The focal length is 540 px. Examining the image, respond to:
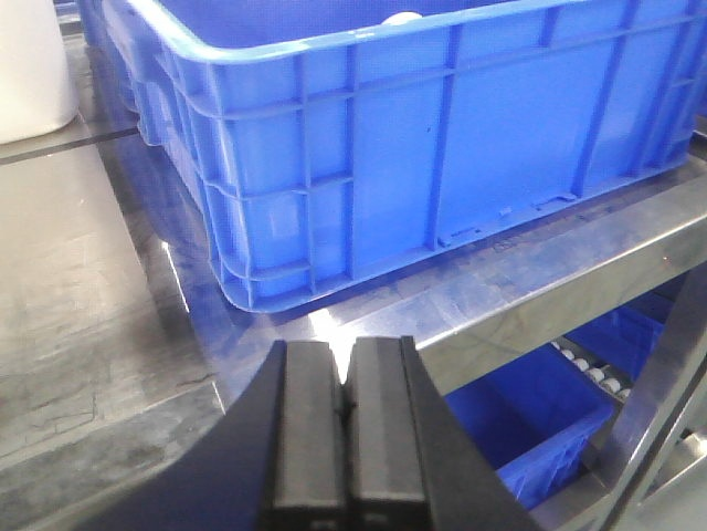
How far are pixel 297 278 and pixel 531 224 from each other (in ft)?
0.586

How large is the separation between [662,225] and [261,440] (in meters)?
0.389

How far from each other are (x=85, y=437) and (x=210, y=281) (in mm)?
126

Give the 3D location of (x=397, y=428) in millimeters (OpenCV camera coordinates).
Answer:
(9, 29, 86)

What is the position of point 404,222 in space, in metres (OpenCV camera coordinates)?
(0.040, -0.011, 0.338)

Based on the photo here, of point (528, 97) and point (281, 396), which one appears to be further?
point (528, 97)

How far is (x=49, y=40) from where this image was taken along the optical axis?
487mm

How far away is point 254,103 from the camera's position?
0.260m

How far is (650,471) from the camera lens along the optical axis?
28.86 inches

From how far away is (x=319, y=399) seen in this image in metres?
0.094

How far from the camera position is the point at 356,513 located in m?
0.075

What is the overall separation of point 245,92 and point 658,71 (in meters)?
0.294

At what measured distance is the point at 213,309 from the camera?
1.121 feet

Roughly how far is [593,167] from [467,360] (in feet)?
0.616

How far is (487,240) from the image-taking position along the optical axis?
38.2 cm

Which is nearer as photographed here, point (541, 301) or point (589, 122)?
point (541, 301)

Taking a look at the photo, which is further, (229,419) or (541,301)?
(541,301)

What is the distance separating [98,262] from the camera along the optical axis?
382mm

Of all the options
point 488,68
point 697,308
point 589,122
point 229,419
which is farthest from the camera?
point 697,308

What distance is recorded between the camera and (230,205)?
1.035 feet

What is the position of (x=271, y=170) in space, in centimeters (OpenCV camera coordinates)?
(-3.6, -3.7, 28.4)

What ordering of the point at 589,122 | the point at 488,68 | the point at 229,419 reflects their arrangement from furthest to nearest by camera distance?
the point at 589,122, the point at 488,68, the point at 229,419

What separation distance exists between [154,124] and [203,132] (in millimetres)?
226
